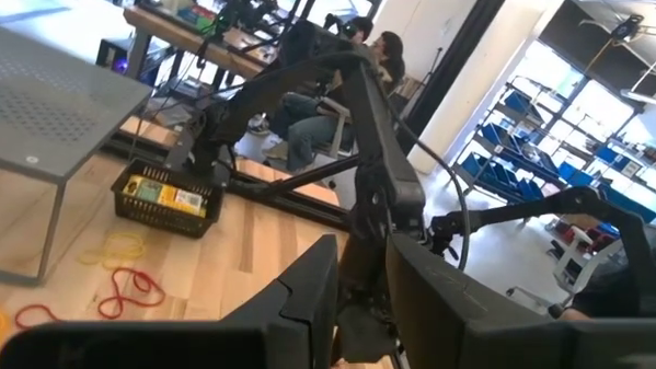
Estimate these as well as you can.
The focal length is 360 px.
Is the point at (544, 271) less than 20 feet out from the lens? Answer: Yes.
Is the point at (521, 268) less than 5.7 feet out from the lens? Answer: No.
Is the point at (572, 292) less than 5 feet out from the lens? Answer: No.
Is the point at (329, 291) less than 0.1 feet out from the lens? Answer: No.
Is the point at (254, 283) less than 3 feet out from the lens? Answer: Yes.
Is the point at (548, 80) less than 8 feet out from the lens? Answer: No.
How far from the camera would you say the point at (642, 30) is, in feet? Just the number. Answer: 13.4
